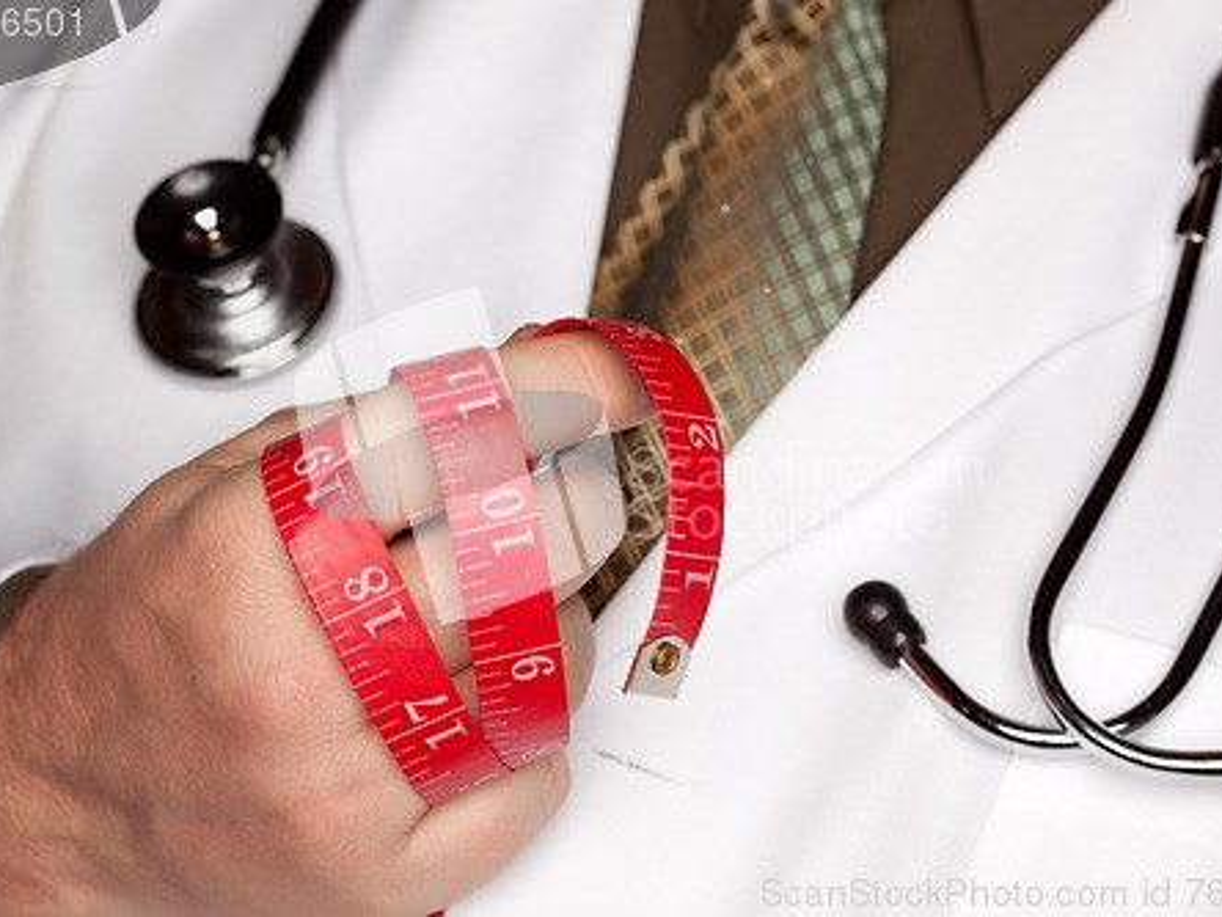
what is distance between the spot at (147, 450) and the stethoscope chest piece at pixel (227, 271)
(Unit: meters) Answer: approx 0.058 meters
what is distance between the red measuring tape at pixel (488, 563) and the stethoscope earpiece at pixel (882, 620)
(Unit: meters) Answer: approx 0.101 meters
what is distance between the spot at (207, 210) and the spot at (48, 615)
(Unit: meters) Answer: approx 0.089 meters
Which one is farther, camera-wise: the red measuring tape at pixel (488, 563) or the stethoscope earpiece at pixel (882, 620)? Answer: The more distant is the stethoscope earpiece.
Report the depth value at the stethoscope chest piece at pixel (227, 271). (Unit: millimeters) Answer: It's roughly 513 millimeters from the lens.
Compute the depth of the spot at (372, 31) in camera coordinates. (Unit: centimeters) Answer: The spot at (372, 31) sits about 59.4 centimeters away.
